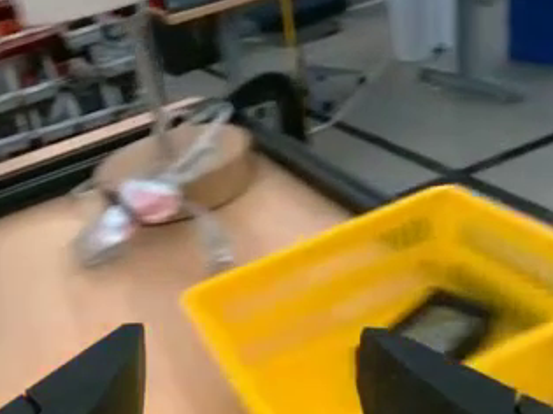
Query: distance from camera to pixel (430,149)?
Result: Maybe 249 cm.
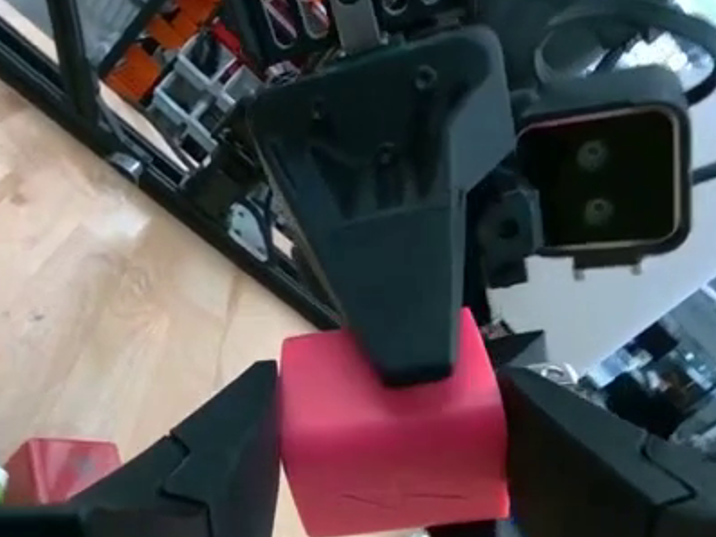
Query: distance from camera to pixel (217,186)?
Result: Maybe 57 cm.
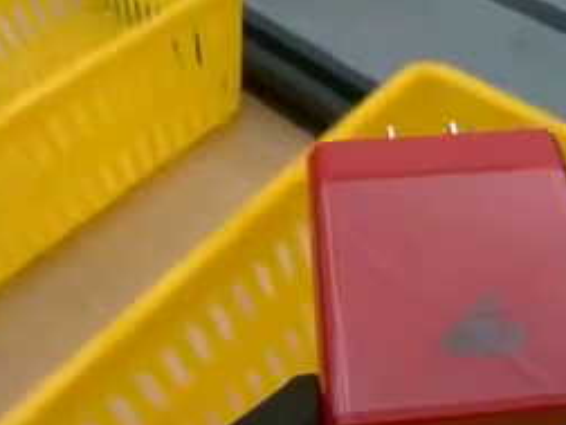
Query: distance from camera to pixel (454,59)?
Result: Maybe 161 cm.
